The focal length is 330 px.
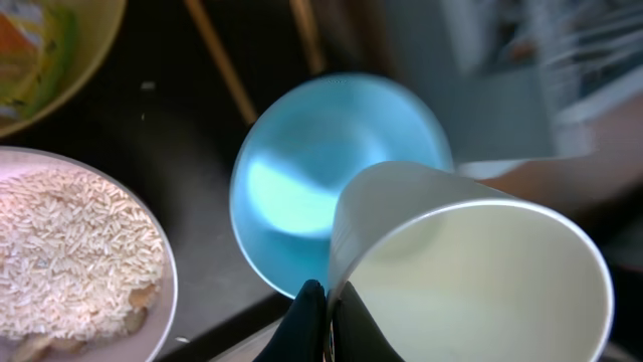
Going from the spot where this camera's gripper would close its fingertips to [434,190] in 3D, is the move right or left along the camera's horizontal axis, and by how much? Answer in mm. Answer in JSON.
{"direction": "right", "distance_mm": 33}

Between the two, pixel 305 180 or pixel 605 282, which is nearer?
pixel 605 282

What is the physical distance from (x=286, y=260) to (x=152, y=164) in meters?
0.09

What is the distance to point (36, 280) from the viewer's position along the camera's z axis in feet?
0.52

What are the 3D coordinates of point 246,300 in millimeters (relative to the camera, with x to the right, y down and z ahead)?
(-49, 75, 205)

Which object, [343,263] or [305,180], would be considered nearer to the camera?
[343,263]

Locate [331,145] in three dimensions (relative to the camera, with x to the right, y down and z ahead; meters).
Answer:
(0.004, -0.023, 0.205)

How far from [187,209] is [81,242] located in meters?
0.05

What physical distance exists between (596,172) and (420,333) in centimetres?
28.3

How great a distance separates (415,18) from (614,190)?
280 millimetres

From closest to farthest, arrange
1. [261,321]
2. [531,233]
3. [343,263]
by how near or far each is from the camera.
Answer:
[343,263]
[531,233]
[261,321]

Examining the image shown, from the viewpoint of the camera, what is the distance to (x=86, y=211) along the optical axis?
6.28 inches

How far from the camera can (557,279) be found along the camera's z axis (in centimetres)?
10.5

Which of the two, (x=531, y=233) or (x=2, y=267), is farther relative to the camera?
(x=2, y=267)

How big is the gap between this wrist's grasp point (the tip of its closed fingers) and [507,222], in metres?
0.07

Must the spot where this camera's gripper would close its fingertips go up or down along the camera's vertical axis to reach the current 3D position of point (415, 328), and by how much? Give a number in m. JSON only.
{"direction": "down", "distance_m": 0.026}

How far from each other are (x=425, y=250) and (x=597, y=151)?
0.26 metres

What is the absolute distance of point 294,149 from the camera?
0.644ft

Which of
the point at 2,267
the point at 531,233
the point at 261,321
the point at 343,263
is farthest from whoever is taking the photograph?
the point at 261,321

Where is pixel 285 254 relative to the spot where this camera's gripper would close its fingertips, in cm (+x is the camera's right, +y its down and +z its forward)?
(-2.2, 0.9, 9.7)

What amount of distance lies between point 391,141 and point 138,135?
14.3cm

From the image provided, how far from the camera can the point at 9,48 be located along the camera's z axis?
0.467ft

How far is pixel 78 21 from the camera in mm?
152

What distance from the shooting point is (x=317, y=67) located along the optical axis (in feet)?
0.65

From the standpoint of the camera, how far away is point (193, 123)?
0.18 meters

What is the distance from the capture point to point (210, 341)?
0.20 m

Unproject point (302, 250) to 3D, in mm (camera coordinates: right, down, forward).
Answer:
(-14, 44, 206)
